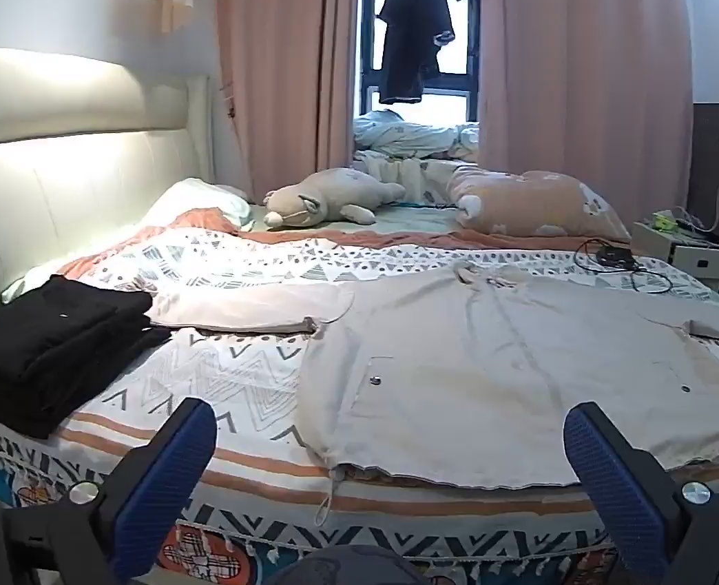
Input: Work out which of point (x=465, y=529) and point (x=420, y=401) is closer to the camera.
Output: Point (x=465, y=529), I think.
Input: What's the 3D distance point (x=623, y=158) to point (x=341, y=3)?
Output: It's about 60.2 inches.
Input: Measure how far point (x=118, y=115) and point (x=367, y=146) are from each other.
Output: Estimated: 48.5 inches.
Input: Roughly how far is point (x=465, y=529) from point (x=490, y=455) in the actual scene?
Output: approx 3.1 inches
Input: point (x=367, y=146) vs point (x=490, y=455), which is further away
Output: Point (x=367, y=146), it's more distant.
